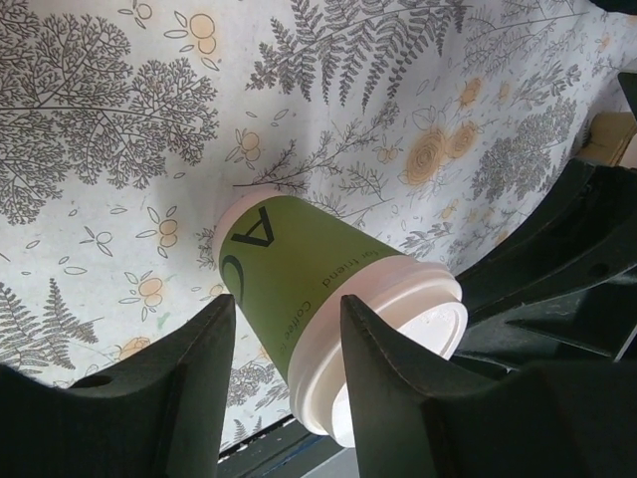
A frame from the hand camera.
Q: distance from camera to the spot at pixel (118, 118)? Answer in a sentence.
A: From the viewpoint of this photo, the spot at pixel (118, 118) is 176 mm away.
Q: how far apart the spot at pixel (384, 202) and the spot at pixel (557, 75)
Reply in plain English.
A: Straight-line distance, the spot at pixel (384, 202) to the spot at pixel (557, 75): 206 mm.
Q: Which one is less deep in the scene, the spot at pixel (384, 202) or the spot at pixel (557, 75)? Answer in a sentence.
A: Depth-wise, of the spot at pixel (384, 202) and the spot at pixel (557, 75), the nearer is the spot at pixel (384, 202).
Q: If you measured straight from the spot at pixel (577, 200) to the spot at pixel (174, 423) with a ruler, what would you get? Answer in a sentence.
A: Measured in 3D, the distance from the spot at pixel (577, 200) to the spot at pixel (174, 423) is 229 mm.
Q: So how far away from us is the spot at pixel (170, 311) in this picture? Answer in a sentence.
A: The z-distance from the camera to the spot at pixel (170, 311) is 245 mm.
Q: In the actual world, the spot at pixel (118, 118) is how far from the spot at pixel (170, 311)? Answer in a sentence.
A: In the real scene, the spot at pixel (118, 118) and the spot at pixel (170, 311) are separated by 116 mm, point to point.
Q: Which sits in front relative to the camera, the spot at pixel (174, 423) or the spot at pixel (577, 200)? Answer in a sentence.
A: Between the spot at pixel (174, 423) and the spot at pixel (577, 200), the one more in the foreground is the spot at pixel (174, 423).
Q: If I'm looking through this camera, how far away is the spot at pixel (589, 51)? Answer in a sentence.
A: In this image, the depth of the spot at pixel (589, 51) is roughly 395 mm.
